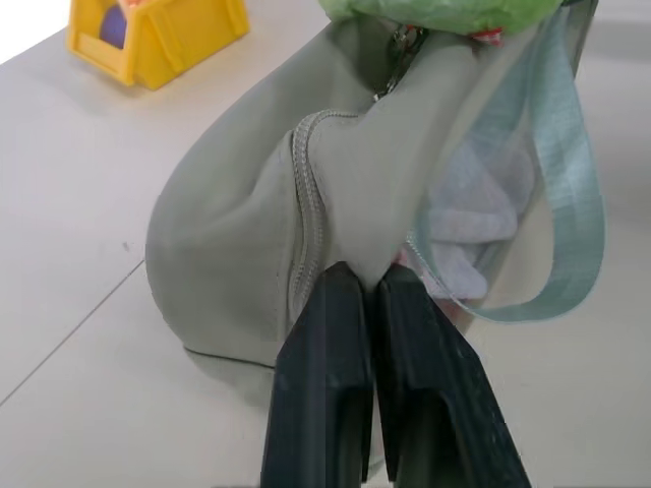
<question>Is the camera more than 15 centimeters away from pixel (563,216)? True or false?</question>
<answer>True</answer>
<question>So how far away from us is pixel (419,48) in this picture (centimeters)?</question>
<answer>12.1 centimeters</answer>
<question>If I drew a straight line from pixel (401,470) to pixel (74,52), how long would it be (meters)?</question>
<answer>0.533 meters</answer>
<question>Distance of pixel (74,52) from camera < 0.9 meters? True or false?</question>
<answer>True</answer>
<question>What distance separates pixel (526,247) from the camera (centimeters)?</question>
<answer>25.0 centimeters</answer>
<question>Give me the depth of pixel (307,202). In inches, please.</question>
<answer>3.9 inches</answer>
